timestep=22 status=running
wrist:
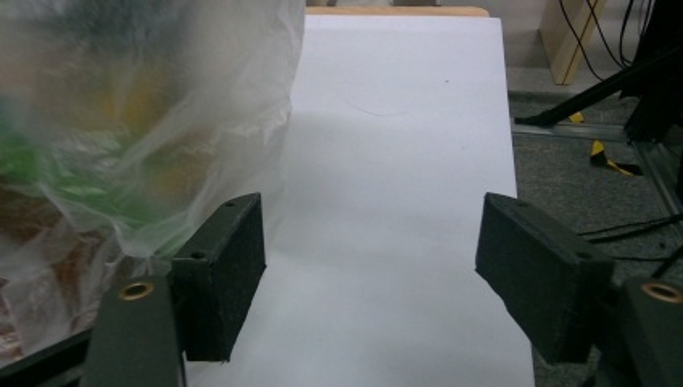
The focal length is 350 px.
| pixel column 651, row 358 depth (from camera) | 0.049 meters |
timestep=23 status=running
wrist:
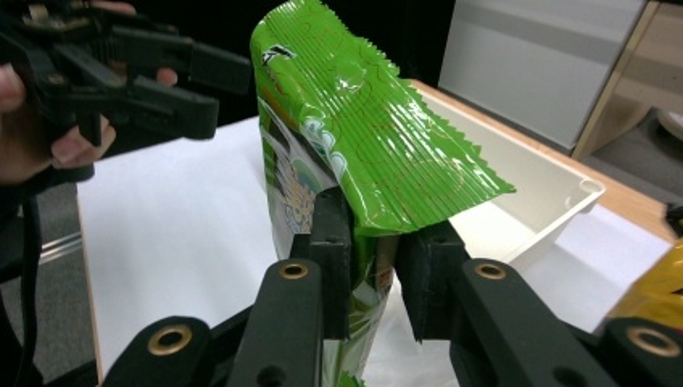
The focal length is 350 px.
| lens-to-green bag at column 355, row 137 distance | 0.089 meters |
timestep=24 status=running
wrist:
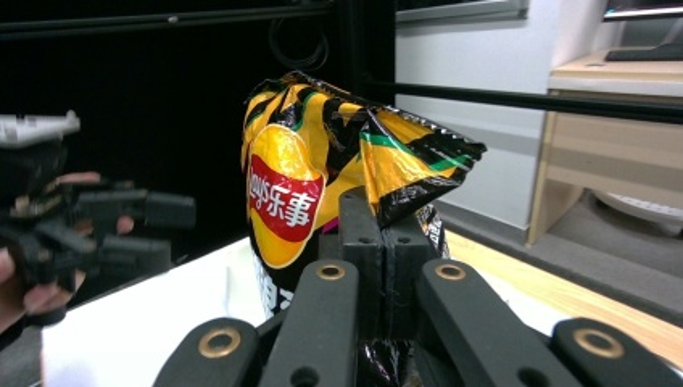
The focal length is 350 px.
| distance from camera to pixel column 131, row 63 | 1.096 meters |
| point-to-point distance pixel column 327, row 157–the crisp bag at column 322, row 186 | 0.011 meters |
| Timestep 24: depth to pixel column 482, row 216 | 1.651 meters |
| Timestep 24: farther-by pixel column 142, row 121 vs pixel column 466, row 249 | 0.585 meters |
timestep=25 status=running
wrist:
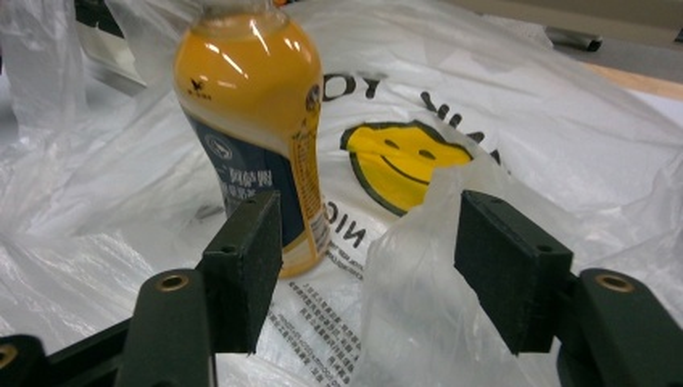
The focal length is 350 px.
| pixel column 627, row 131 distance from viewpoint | 0.150 meters |
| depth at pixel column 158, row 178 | 0.203 meters |
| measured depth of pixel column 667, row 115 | 0.326 meters |
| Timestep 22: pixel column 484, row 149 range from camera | 0.228 meters |
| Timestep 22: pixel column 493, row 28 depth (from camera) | 0.360 meters |
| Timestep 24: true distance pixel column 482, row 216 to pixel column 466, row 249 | 1.173 meters |
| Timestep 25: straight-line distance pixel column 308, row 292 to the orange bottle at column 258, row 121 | 0.108 meters |
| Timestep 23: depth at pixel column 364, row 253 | 0.085 meters |
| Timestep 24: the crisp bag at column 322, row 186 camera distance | 0.126 meters |
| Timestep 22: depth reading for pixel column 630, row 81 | 1.024 meters |
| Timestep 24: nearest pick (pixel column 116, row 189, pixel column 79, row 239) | pixel column 79, row 239 |
